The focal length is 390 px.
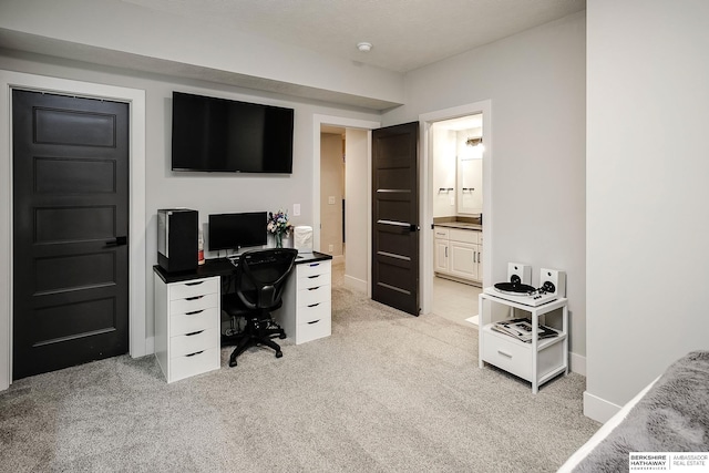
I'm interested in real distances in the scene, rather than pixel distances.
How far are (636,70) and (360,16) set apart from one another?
5.98ft

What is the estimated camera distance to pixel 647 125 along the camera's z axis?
2033mm

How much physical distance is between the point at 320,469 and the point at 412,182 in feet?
9.52

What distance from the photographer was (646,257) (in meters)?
2.07

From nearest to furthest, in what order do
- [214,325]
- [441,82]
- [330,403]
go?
[330,403], [214,325], [441,82]

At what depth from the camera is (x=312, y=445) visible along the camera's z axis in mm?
2086

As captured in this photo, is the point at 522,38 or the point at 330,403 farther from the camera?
the point at 522,38

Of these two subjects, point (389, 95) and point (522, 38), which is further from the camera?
point (389, 95)

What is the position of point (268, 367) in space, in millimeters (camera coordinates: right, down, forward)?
(-659, 1003, 3027)

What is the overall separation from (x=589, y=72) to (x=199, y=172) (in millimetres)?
2968

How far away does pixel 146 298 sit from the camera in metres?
3.26

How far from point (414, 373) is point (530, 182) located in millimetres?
1786

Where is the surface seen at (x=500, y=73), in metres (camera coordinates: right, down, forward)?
(1.25, -1.40, 3.38)

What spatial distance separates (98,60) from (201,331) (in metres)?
2.11

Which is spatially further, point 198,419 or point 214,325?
point 214,325

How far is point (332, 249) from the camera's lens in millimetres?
7047

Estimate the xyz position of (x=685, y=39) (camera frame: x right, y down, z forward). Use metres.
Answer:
(1.59, -0.95, 1.89)

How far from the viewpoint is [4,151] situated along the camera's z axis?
2.61 m

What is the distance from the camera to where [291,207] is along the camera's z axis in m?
4.01

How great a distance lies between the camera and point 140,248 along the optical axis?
10.5 ft

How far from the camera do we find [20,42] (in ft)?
8.31

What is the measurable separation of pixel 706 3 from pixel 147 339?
411cm

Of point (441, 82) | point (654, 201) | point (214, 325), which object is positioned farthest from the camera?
point (441, 82)
